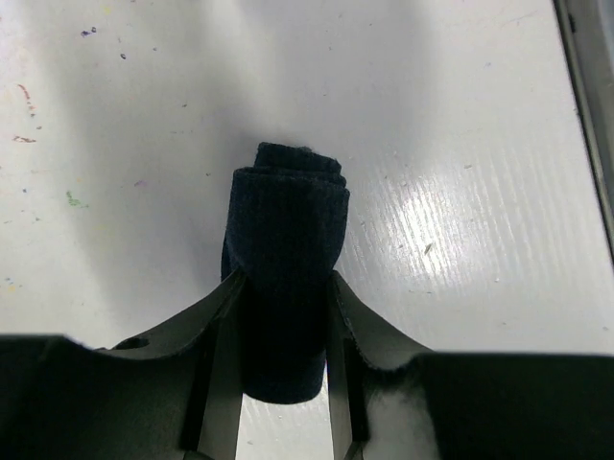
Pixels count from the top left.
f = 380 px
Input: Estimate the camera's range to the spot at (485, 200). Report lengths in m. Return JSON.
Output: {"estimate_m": 0.159}
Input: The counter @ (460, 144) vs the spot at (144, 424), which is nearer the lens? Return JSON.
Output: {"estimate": "spot at (144, 424)"}
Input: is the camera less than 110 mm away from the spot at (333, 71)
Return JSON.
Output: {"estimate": false}
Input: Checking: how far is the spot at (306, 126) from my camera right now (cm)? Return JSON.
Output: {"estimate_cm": 15.4}
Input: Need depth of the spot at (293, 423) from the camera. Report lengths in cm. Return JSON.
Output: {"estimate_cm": 17.6}
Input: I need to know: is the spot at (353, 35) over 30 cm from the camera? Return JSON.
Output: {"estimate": false}
